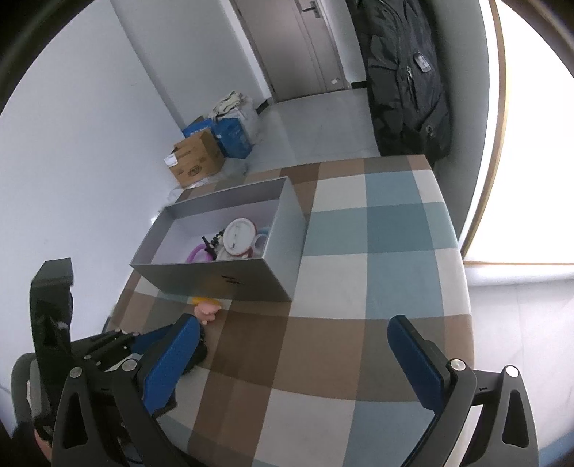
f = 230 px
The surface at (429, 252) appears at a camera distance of 17.2 centimetres.
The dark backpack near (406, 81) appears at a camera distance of 28.9 centimetres.
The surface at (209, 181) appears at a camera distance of 113.4 centimetres.
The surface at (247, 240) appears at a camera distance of 22.9 centimetres.
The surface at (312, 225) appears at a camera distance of 24.6 centimetres.
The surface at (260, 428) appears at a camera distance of 12.1 centimetres.
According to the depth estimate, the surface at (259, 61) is 193.6 centimetres from the camera.
